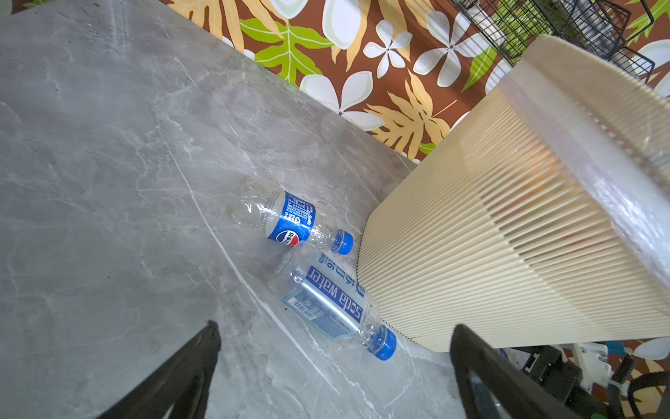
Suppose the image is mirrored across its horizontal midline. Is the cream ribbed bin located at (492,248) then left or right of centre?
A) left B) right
B)
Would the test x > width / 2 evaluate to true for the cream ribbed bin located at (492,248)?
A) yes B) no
A)
